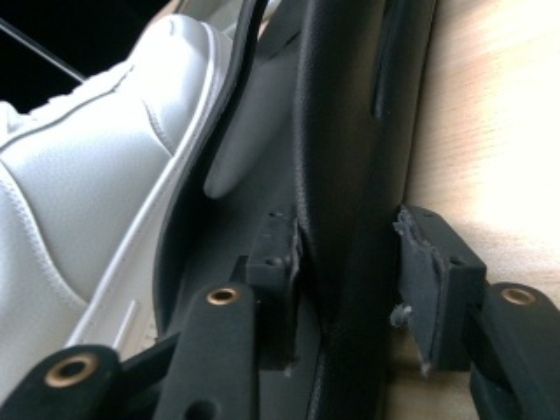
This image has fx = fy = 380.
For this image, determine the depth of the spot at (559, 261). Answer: 3.4 in
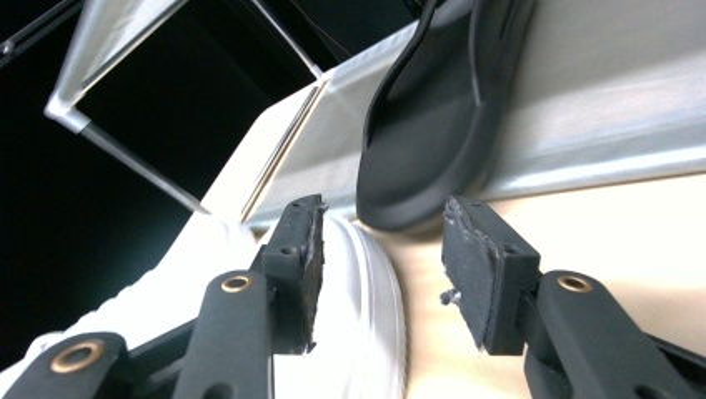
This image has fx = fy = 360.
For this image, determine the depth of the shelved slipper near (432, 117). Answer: 8.4 in
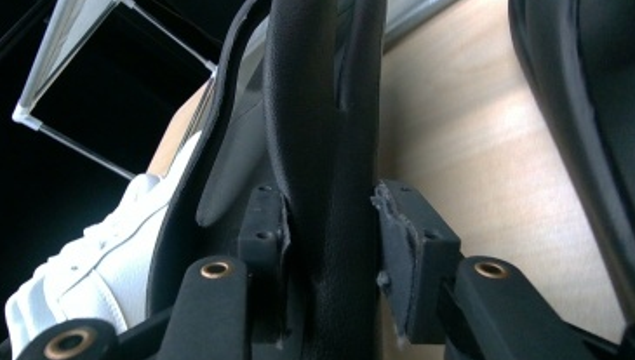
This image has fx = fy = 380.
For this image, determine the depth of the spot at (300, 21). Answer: 4.2 in
